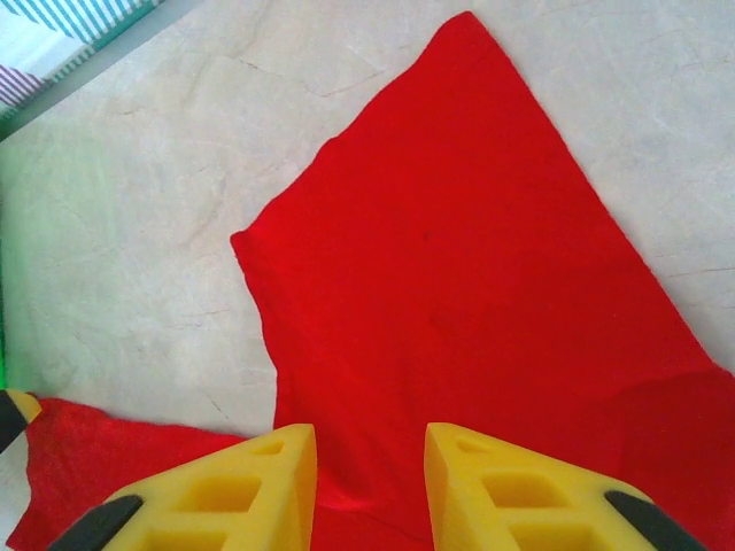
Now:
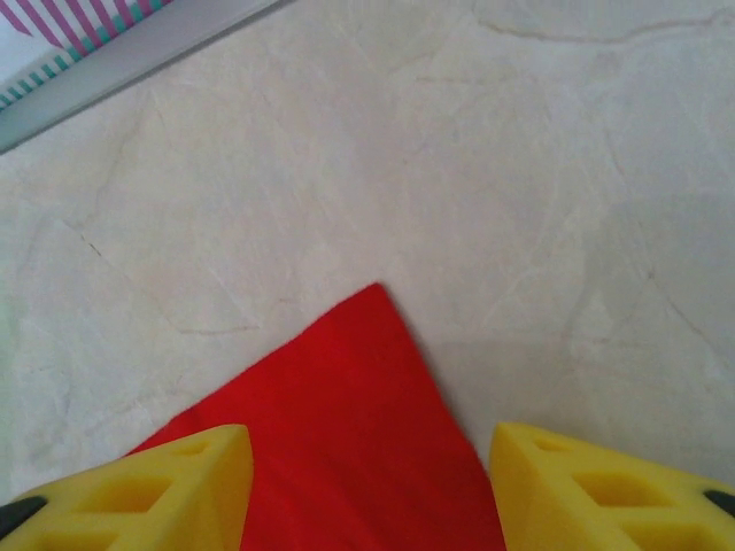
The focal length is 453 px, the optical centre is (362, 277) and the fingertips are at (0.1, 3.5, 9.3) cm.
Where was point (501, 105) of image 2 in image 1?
out of view
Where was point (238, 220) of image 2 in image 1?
[370, 6]
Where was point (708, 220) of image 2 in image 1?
out of view
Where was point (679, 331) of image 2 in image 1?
out of view
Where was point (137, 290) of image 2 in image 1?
[287, 81]
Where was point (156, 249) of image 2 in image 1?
[304, 47]
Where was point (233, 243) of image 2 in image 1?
[366, 23]
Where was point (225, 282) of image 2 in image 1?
[360, 51]
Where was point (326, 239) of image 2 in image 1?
out of view
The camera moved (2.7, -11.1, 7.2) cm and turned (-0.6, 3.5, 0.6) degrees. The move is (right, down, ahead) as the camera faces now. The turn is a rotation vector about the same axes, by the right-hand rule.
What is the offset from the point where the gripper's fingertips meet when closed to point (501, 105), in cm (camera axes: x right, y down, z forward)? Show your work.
Match in image 1: out of view, so can't triangulate
Depth: about 9.5 cm
Right of the camera = (x - centre x) * depth / focal length = (501 - 362) * 9.5 / 453 = 2.9 cm
Down from the camera = (y - centre y) * depth / focal length = (105 - 277) * 9.5 / 453 = -3.6 cm
From the fingertips = (right, down, depth) - fingertips = (2.9, -3.6, 9.5) - (0.1, 3.5, 9.3) = (2.8, -7.1, 0.2) cm
Is that point where the fingertips would close? no
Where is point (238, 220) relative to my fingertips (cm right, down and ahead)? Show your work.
Match in image 1: (370, 6)
Lens distortion: small
Corrected for the turn = (370, 6) rotated by (0.6, -3.5, -0.6) degrees = (339, -1)
Shift in y = -1 - 220 = -221 px
Pixels from centre = -1 - 277 = -278 px
Depth = (focal length * move down - pixels from centre * move ahead) / shift = (453 * (-11.1) - (-278) * 7.2) / (-221) = (-5028.3 - (-2001.6)) / (-221) = -3026.7 / (-221) = 13.7 cm
Right of the camera = (x - centre x) * depth / focal length = (238 - 362) * 13.7 / 453 = -3.8 cm
Down from the camera = (y - centre y) * depth / focal length = (220 - 277) * 13.7 / 453 = -1.7 cm
From the fingertips = (right, down, depth) - fingertips = (-3.8, -1.7, 13.7) - (0.1, 3.5, 9.3) = (-3.9, -5.2, 4.4) cm
Is that point where the fingertips would close? no
